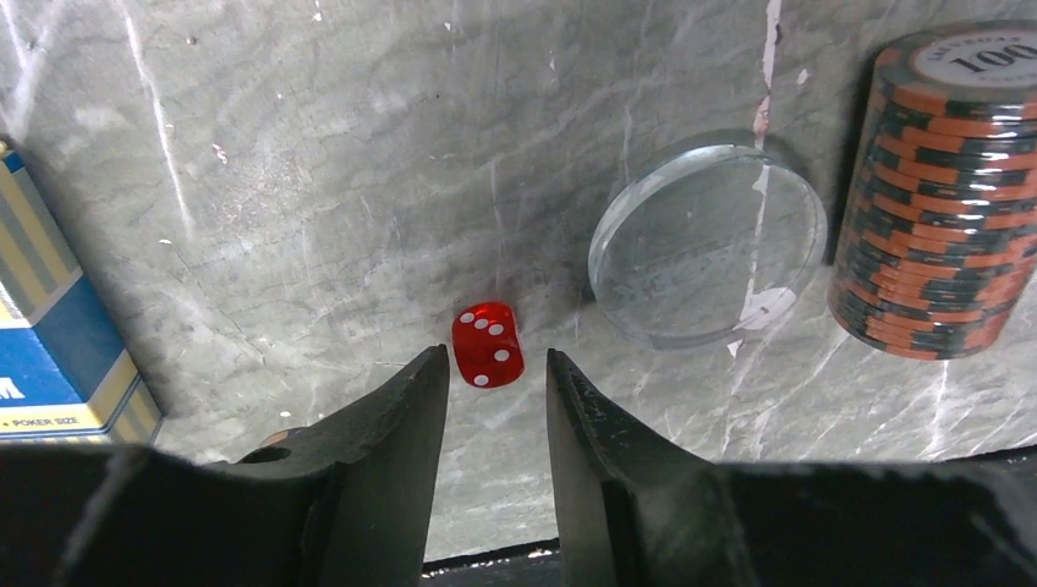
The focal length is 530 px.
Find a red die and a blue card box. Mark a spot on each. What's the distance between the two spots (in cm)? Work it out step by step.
Red die: at (489, 346), depth ≈ 14.5 cm
Blue card box: at (56, 321), depth ≈ 12.1 cm
Offset in the image plane ≈ 10.0 cm
Depth offset = 14.5 - 12.1 = 2.4 cm
Total distance = sqrt(offset in the image plane^2 + depth offset^2) = sqrt(10.0^2 + 2.4^2) = 10.3 cm
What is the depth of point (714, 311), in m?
0.16
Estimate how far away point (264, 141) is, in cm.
11.6
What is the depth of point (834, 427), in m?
0.21
